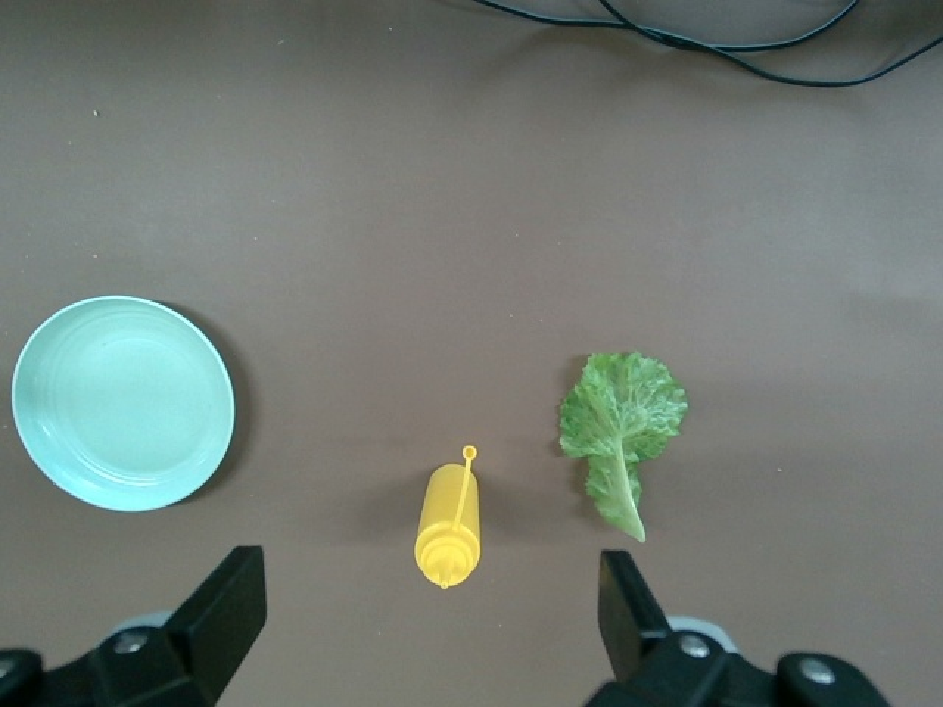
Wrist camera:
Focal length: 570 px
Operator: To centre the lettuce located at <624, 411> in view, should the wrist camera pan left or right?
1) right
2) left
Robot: 1
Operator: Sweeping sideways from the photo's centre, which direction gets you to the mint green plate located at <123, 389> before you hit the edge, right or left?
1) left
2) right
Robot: 1
